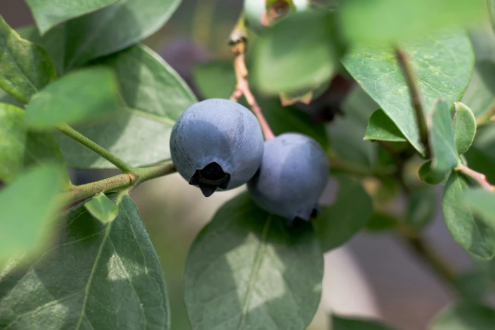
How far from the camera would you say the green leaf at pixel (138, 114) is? 5.2 in from the camera.
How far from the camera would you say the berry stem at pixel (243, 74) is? 5.1 in from the camera.
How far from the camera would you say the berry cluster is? 4.3 in from the camera.
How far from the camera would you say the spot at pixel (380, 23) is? 2.9 in from the camera.
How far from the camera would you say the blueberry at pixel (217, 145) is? 4.1 in from the camera.
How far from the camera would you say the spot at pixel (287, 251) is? 4.9 in from the camera.
